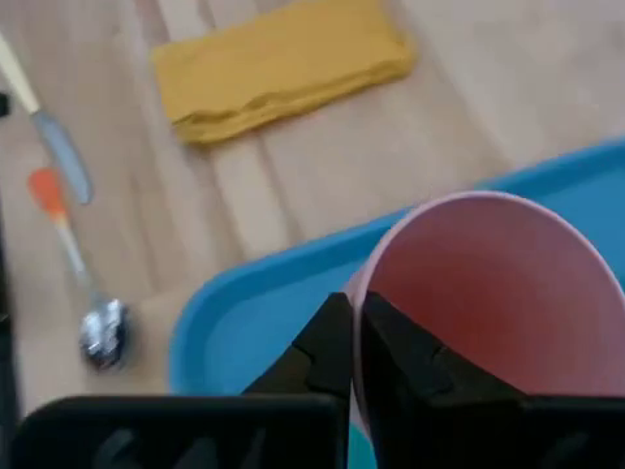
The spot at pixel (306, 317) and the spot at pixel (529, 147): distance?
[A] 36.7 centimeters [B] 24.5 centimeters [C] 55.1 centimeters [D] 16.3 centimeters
[B]
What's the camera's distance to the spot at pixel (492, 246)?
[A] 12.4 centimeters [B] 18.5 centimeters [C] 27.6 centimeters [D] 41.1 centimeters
[A]
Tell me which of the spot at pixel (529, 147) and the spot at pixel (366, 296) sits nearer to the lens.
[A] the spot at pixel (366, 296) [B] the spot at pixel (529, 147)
[A]
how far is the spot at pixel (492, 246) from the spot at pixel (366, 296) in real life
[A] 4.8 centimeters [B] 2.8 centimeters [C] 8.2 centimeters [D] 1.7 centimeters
[A]
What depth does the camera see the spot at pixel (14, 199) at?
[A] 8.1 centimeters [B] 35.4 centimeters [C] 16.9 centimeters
[B]
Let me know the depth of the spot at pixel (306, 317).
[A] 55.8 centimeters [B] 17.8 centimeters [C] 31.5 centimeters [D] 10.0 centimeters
[C]
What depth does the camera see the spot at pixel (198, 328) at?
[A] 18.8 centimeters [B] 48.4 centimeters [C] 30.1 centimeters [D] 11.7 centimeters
[C]
